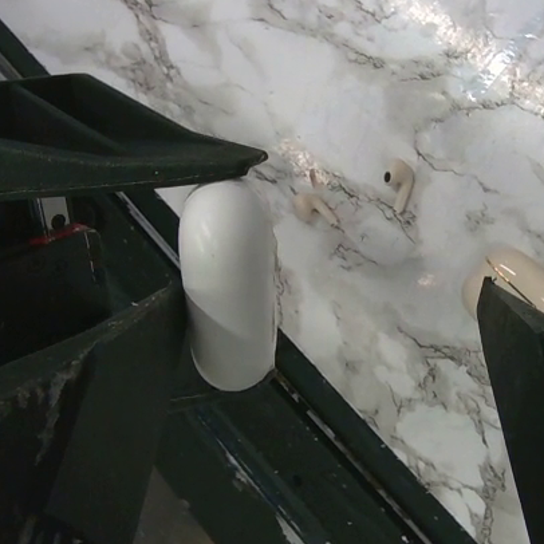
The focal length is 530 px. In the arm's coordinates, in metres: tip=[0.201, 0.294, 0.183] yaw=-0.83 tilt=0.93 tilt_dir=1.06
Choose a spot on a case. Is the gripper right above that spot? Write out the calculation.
Case: pixel (229, 286)
Where the gripper would land: (452, 259)
Offset right in the image ≈ -0.021 m
Offset up in the image ≈ 0.004 m
Image right, in the arm's axes = (cos(yaw), sin(yaw)) = (cos(-0.83), sin(-0.83)) = (0.675, -0.738)
Image up, in the arm's axes = (-sin(yaw), cos(yaw)) = (0.738, 0.675)
Move = offset right * image right + offset up * image up = -0.021 * (0.675, -0.738) + 0.004 * (0.738, 0.675) = (-0.011, 0.018) m
Target = tip + move = (0.201, 0.294) + (-0.011, 0.018) = (0.190, 0.312) m
Length of the move = sqrt((-0.011)^2 + 0.018^2) = 0.021 m
Lined up (within 0.02 m)? 0.021 >= 0.02, so no
